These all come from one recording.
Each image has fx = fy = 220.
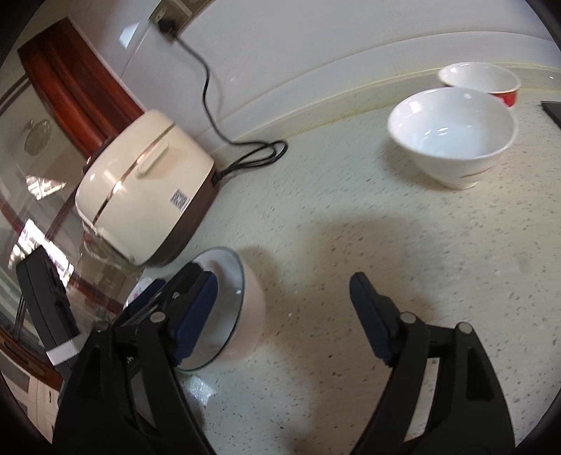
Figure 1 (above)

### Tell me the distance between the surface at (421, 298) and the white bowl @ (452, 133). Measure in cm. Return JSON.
{"value_cm": 15.1}

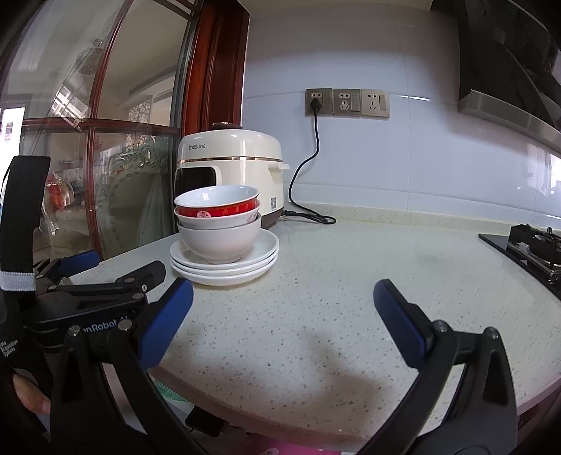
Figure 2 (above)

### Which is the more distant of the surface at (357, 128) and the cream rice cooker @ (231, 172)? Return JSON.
{"value": "surface at (357, 128)"}

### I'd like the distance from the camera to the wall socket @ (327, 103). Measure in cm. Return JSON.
{"value_cm": 56.8}

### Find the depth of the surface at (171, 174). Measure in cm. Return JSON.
{"value_cm": 60.5}

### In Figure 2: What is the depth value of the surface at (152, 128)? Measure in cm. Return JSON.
{"value_cm": 47.1}

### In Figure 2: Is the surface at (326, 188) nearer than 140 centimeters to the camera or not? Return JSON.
{"value": true}

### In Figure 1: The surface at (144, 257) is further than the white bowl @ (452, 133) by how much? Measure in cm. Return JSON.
{"value_cm": 16.1}

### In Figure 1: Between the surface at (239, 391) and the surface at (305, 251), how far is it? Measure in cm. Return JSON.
{"value_cm": 14.4}

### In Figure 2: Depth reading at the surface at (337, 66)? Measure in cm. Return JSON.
{"value_cm": 53.2}

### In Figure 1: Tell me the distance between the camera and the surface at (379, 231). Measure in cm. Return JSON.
{"value_cm": 16.4}

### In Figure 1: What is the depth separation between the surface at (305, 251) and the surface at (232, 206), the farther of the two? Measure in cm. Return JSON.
{"value_cm": 14.0}

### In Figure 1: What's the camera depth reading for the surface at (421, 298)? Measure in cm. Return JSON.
{"value_cm": 11.3}

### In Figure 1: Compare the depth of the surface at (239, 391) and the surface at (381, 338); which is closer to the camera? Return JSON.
{"value": "surface at (381, 338)"}

